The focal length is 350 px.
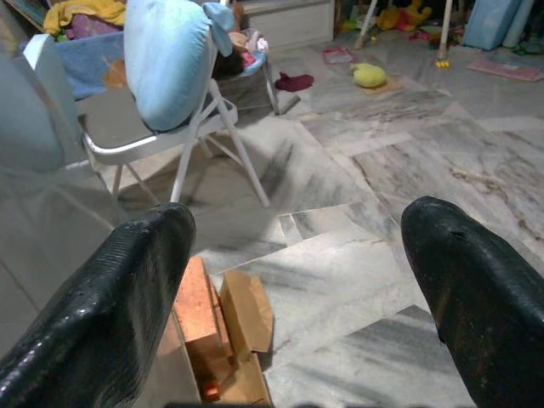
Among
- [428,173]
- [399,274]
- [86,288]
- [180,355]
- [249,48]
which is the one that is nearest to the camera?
[86,288]

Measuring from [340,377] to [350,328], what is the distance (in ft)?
0.389

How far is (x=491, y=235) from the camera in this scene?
0.252 ft

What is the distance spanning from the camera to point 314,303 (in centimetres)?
89.3

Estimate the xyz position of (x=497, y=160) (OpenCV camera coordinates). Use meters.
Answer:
(0.806, -0.155, 1.250)

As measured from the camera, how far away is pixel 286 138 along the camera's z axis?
1447mm

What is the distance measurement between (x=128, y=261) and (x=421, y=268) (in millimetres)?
68

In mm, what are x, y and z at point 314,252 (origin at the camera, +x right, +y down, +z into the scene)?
(112, 145, 1004)

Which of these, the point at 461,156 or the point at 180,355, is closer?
the point at 180,355

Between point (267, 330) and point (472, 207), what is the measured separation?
74.7cm

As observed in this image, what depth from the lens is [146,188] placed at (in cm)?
104.3

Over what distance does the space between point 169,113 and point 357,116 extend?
0.998 metres

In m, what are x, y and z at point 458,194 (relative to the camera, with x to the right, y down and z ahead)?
(0.601, -0.028, 1.133)

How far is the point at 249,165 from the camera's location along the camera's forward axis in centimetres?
100.1

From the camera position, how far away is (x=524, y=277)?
0.062m

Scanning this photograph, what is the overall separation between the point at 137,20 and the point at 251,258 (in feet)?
2.258

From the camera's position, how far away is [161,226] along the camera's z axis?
0.255ft

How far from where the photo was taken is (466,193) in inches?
44.68

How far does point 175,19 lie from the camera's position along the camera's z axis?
0.704 metres

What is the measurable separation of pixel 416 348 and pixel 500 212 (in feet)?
1.806

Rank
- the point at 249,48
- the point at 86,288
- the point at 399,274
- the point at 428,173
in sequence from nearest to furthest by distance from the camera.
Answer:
the point at 86,288 → the point at 399,274 → the point at 428,173 → the point at 249,48

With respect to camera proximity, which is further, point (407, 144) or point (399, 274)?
point (407, 144)

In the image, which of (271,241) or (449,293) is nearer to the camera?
(449,293)
